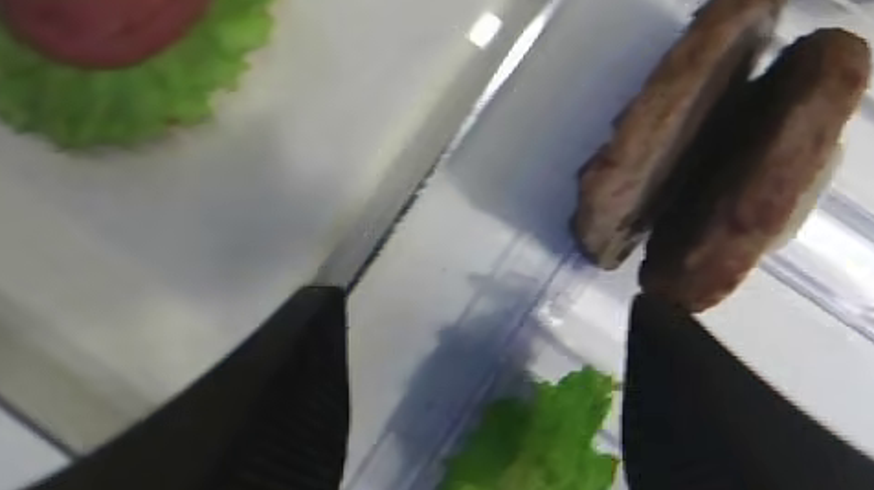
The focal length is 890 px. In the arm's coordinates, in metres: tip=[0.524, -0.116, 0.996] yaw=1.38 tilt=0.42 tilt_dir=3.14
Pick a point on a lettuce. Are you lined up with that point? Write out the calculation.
Lettuce: at (527, 481)
Spot straight below the gripper: (537, 244)
Error right in the picture ≈ 0.000 m
Error up in the picture ≈ -0.062 m
Picture right, in the arm's axes = (cos(yaw), sin(yaw)) = (cos(1.38), sin(1.38)) = (0.190, 0.982)
Picture up, in the arm's axes = (-sin(yaw), cos(yaw)) = (-0.982, 0.190)
Move = error right * picture right + error up * picture up = 0.000 * (0.190, 0.982) + (-0.062) * (-0.982, 0.190) = (0.061, -0.012) m
Target = tip + move = (0.524, -0.116) + (0.061, -0.012) = (0.585, -0.128) m
Distance to move = sqrt(0.061^2 + (-0.012)^2) = 0.062 m
Lined up (within 0.02 m)? 0.062 >= 0.02, so no
